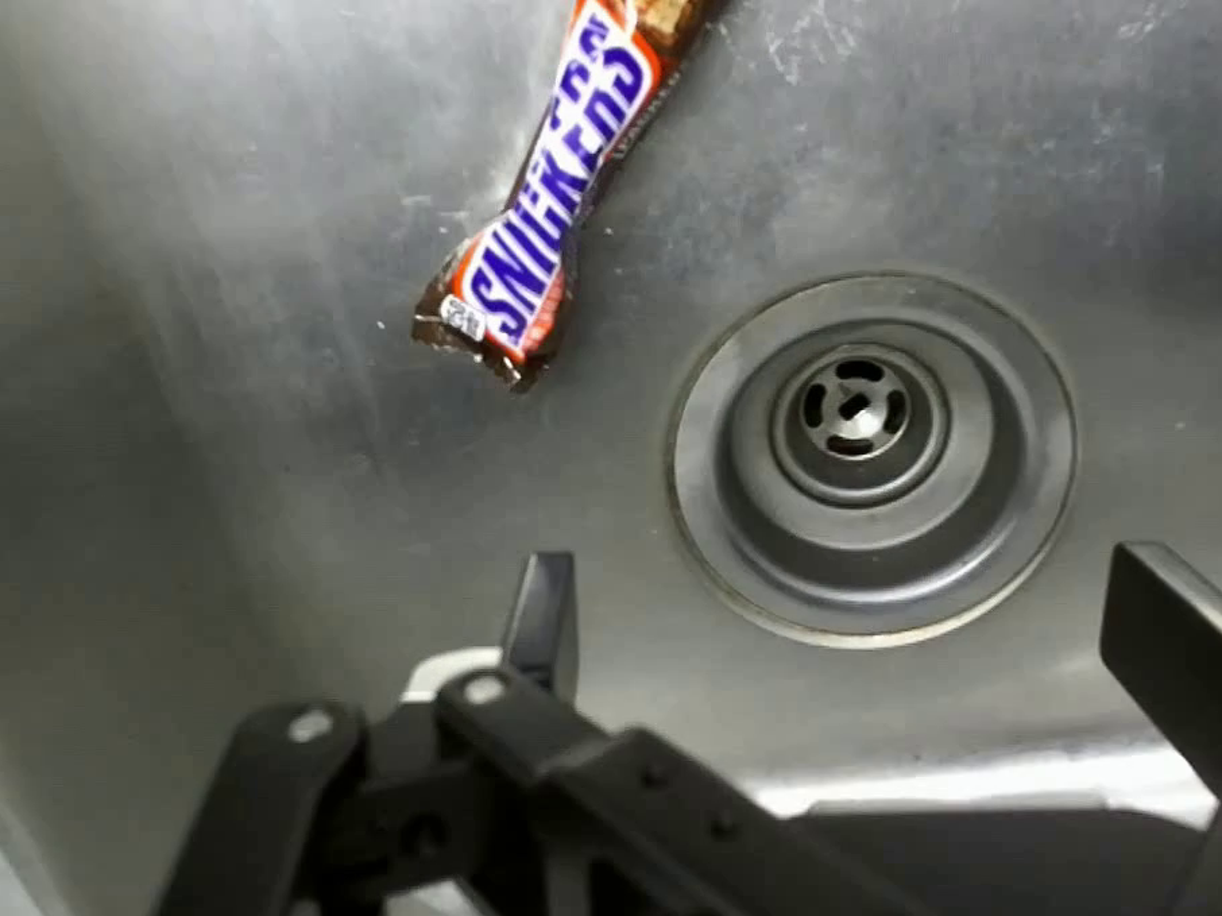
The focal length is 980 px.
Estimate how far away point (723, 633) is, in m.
0.314
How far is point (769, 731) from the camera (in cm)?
32.7
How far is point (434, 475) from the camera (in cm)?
29.2
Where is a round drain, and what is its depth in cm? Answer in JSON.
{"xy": [870, 447], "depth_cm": 31.6}
